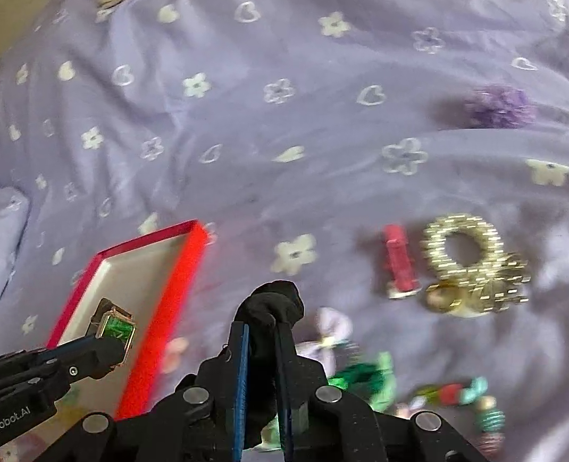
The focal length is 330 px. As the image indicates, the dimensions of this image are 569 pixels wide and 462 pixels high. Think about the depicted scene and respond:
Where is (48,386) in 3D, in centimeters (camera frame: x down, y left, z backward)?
(7.4, 11.3, -11.4)

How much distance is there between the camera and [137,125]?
530 mm

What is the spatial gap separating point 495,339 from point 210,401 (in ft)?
0.571

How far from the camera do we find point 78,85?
49.0 cm

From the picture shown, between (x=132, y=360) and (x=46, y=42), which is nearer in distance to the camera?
(x=132, y=360)

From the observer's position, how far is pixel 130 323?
0.636 feet

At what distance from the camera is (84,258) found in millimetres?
483

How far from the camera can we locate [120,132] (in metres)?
0.537

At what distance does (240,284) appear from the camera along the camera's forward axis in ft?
0.963

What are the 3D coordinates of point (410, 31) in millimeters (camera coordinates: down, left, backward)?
(-291, -189, -387)

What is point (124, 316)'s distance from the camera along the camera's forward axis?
193mm

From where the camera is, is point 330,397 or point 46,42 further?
point 46,42

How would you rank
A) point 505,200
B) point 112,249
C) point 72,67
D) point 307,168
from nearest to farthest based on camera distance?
point 505,200
point 307,168
point 112,249
point 72,67

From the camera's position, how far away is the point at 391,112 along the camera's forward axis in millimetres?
370

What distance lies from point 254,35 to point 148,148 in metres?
0.272

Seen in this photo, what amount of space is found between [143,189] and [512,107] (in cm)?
54.2

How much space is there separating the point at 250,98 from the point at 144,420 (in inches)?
19.50

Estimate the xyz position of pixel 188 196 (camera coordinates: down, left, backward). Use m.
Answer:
(-0.049, 0.135, -0.449)

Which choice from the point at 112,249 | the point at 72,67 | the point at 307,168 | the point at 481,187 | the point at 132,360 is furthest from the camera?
the point at 72,67

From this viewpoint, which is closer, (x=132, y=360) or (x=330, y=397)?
(x=330, y=397)

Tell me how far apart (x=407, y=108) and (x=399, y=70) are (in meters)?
0.086

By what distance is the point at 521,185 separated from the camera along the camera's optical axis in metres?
0.218

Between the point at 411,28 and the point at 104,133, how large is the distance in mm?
561
